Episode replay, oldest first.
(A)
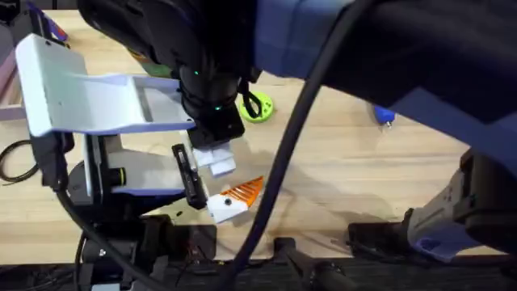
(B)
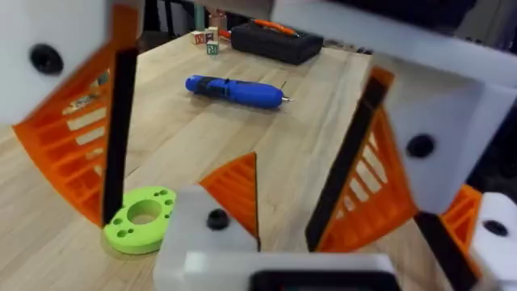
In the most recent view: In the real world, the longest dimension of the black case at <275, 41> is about 0.26 m.
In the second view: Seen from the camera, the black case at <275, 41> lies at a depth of 0.80 m.
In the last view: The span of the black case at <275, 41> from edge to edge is 0.07 m.
